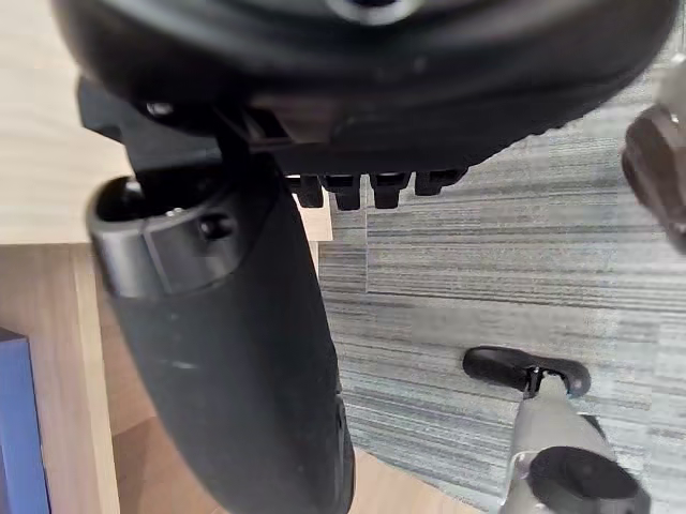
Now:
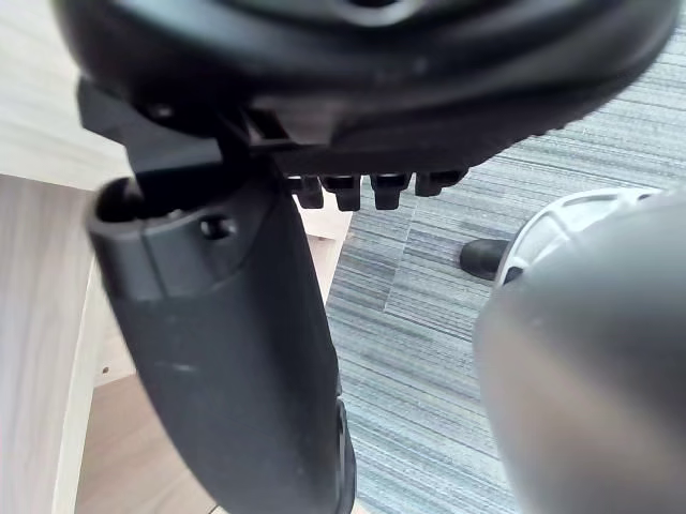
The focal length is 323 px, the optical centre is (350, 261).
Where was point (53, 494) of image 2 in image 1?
[87, 458]
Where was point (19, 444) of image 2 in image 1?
[64, 431]
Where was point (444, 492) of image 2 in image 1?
[464, 442]
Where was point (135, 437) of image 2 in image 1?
hidden
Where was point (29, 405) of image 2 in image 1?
[63, 401]
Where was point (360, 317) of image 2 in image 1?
[349, 303]
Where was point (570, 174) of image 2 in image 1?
hidden
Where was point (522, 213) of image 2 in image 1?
hidden
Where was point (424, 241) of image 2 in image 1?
[382, 220]
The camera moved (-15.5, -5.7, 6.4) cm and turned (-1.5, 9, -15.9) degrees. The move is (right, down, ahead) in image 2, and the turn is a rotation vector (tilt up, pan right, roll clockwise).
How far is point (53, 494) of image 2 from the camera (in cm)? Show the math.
In image 1: (87, 458)
Lens distortion: too large to triangulate
Depth by eye ~ 22.1 cm
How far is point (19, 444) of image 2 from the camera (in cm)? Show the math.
In image 1: (64, 431)
Lens distortion: too large to triangulate
Depth by eye ~ 22.9 cm
